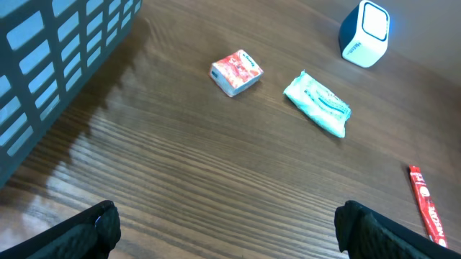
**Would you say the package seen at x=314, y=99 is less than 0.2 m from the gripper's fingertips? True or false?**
False.

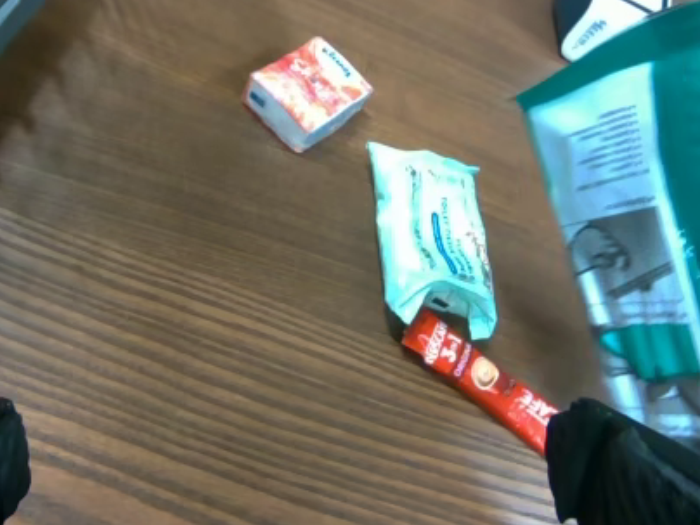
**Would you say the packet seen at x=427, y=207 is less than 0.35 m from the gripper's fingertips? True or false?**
True.

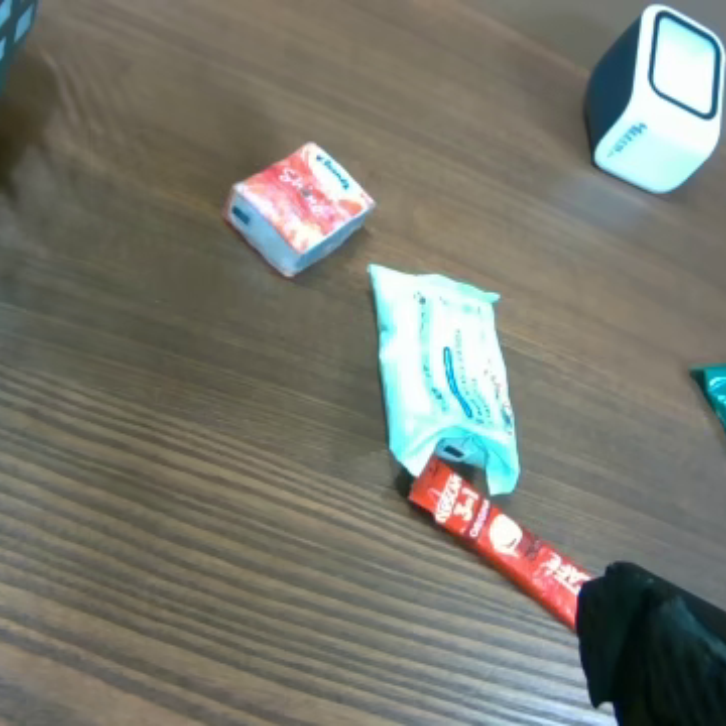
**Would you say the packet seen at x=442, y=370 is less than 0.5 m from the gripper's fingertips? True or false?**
True.

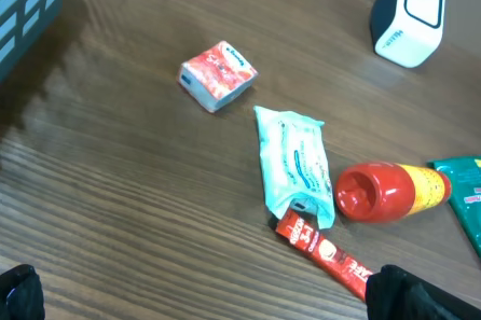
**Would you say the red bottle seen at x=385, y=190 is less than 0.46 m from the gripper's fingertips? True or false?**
True.

